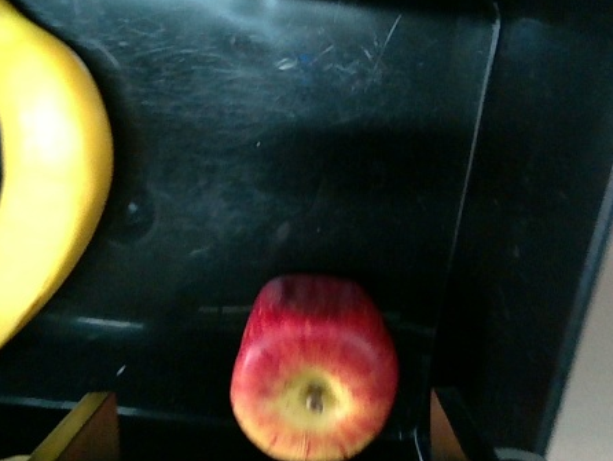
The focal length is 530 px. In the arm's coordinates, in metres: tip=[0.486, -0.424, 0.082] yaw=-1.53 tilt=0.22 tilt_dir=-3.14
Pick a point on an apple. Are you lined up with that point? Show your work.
Apple: at (314, 386)
Spot straight below the gripper: (283, 344)
Offset right in the image: about 0.010 m
Offset up in the image: about -0.015 m
Image right, in the arm's axes = (cos(yaw), sin(yaw)) = (cos(-1.53), sin(-1.53)) = (0.041, -0.999)
Image up, in the arm's axes = (-sin(yaw), cos(yaw)) = (0.999, 0.041)
Move = offset right * image right + offset up * image up = 0.010 * (0.041, -0.999) + (-0.015) * (0.999, 0.041) = (-0.015, -0.011) m
Goal = tip + move = (0.486, -0.424) + (-0.015, -0.011) = (0.471, -0.435) m
Distance to move = sqrt((-0.015)^2 + (-0.011)^2) = 0.019 m
Lined up (within 0.02 m)? 0.019 < 0.02, so yes
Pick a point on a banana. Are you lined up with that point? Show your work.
Banana: at (57, 152)
Spot straight below the gripper: (283, 344)
Offset right in the image: about -0.084 m
Offset up in the image: about 0.066 m
Image right, in the arm's axes = (cos(yaw), sin(yaw)) = (cos(-1.53), sin(-1.53)) = (0.041, -0.999)
Image up, in the arm's axes = (-sin(yaw), cos(yaw)) = (0.999, 0.041)
Move = offset right * image right + offset up * image up = -0.084 * (0.041, -0.999) + 0.066 * (0.999, 0.041) = (0.062, 0.087) m
Goal = tip + move = (0.486, -0.424) + (0.062, 0.087) = (0.548, -0.337) m
Distance to move = sqrt(0.062^2 + 0.087^2) = 0.107 m
Lined up (within 0.02 m)? 0.107 >= 0.02, so no
